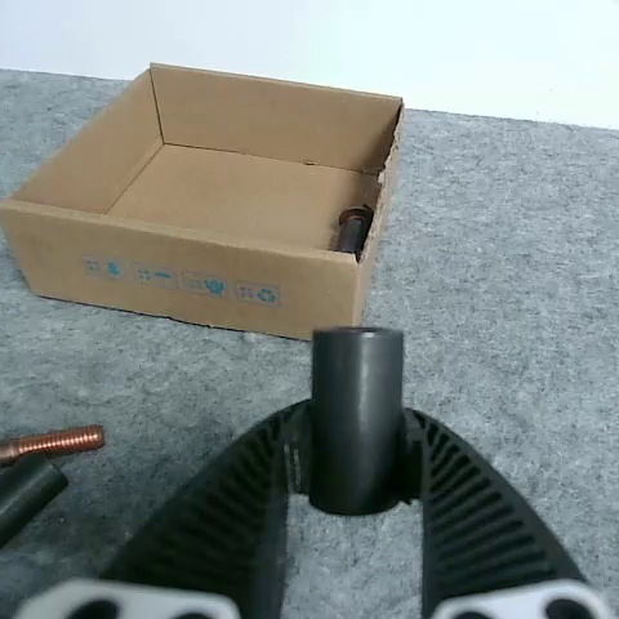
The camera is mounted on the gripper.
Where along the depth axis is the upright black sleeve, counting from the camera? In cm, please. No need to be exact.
12 cm
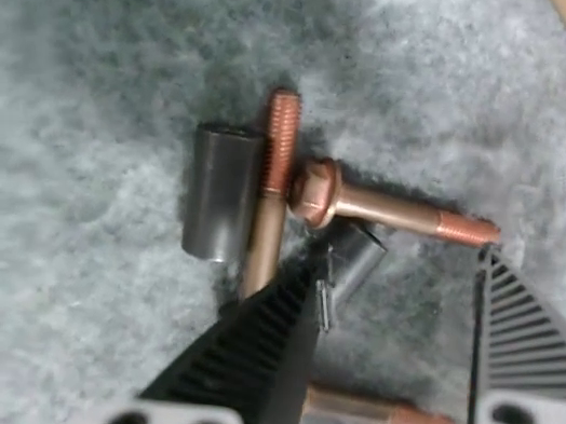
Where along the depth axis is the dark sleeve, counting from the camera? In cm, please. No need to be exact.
13 cm
